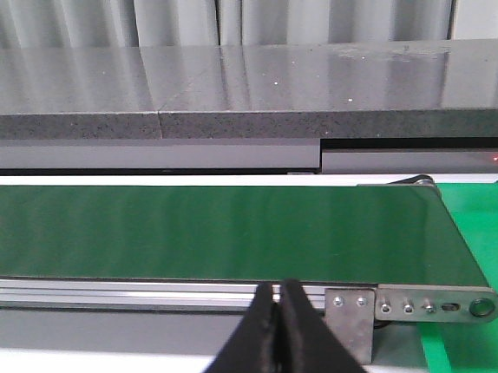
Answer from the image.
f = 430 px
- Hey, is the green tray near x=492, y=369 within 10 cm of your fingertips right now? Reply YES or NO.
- NO.
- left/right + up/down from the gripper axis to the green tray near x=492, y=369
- 15.3 cm to the right, 15.4 cm down.
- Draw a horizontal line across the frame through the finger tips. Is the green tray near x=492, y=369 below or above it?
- Below.
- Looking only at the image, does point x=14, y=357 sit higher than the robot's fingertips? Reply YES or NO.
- NO.
